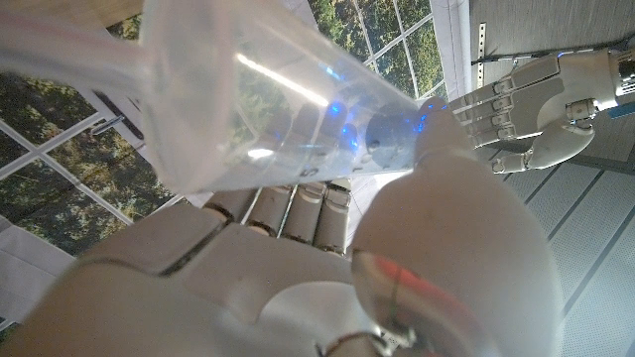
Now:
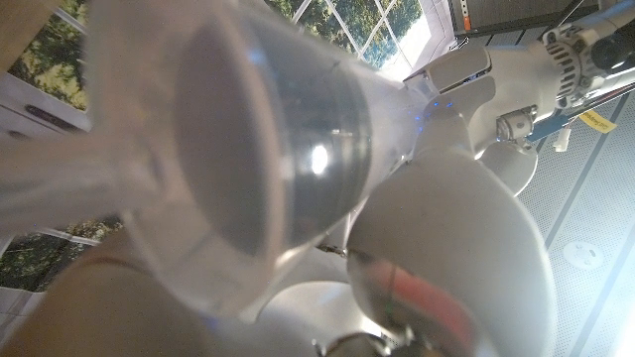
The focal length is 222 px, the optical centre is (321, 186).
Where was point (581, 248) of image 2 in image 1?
out of view
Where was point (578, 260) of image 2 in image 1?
out of view
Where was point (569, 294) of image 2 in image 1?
out of view
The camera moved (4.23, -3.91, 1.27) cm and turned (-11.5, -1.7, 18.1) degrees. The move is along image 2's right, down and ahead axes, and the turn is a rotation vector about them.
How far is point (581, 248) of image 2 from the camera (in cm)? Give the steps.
Same point in image 1: out of view, so can't triangulate
Depth by eye: about 105.8 cm
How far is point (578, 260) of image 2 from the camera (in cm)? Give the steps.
Same point in image 1: out of view, so can't triangulate
Depth by eye: about 104.9 cm
